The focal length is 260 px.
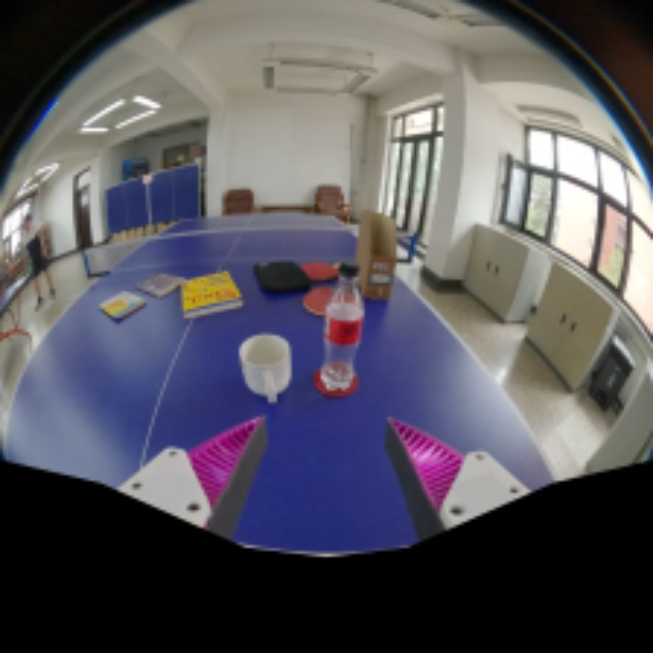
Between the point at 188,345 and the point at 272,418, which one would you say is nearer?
the point at 272,418

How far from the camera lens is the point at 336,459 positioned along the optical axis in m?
0.362

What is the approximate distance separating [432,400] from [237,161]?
652.0cm

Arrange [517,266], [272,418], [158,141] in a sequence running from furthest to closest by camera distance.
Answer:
[158,141]
[517,266]
[272,418]

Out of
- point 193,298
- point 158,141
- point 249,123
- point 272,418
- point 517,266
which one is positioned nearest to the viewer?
point 272,418

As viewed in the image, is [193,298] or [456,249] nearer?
[193,298]

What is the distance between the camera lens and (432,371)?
55.0cm

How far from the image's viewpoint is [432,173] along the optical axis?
3.577 meters

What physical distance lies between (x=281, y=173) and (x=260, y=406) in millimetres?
6321

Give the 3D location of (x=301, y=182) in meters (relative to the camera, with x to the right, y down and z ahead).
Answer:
(-0.622, -3.539, 5.569)

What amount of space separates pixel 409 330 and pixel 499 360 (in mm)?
1756

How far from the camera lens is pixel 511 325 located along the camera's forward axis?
2388 mm

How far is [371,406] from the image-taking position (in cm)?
46.0

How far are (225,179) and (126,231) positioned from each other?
3.186 m

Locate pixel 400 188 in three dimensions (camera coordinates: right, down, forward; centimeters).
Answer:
(159.0, -296.4, 475.9)

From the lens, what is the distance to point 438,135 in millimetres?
3085

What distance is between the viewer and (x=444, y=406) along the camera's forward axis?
0.460 meters

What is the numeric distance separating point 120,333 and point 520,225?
14.383 feet

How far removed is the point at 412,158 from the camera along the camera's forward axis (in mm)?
4045

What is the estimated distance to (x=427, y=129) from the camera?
11.423ft

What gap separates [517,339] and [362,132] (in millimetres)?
5913

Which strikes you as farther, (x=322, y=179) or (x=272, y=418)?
(x=322, y=179)

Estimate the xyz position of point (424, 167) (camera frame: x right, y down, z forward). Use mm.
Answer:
(1819, -2959, 3841)
